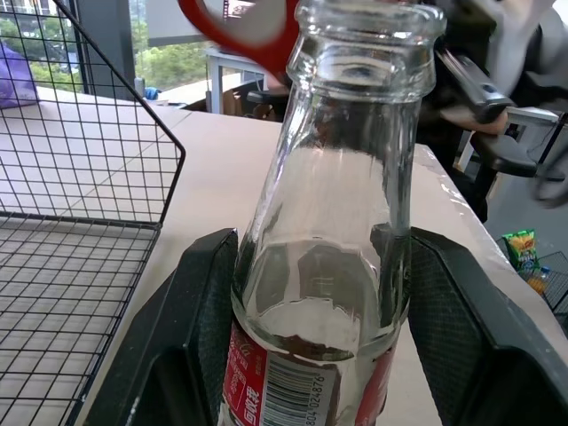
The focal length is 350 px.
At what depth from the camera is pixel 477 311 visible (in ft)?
0.20

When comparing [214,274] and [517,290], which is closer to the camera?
[214,274]

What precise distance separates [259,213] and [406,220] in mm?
35

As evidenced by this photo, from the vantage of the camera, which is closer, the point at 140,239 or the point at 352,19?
the point at 352,19

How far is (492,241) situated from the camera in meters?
0.35

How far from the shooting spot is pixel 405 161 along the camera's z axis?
0.08 metres

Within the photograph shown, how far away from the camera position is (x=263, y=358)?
8.4cm

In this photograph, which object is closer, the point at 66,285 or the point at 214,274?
the point at 214,274

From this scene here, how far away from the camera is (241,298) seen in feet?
0.28

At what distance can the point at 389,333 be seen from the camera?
8.4cm

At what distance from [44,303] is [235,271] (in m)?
0.18

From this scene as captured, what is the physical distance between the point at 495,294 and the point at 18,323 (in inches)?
9.23

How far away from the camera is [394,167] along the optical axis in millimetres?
79

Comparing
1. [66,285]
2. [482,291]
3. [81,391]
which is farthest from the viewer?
[66,285]

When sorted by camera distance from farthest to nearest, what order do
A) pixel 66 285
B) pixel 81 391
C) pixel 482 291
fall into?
pixel 66 285
pixel 81 391
pixel 482 291

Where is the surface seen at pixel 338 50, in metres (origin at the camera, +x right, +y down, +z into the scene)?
(0.011, -0.034, 0.071)

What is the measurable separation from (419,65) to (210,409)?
0.08 m

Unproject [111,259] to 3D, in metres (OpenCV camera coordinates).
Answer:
(-0.122, 0.032, 0.247)

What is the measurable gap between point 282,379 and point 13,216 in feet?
0.96

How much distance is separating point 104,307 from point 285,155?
18.0 centimetres

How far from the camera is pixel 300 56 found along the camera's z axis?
3.00 inches

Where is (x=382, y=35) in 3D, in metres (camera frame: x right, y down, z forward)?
(0.019, -0.035, 0.068)

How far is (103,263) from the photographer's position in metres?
0.24
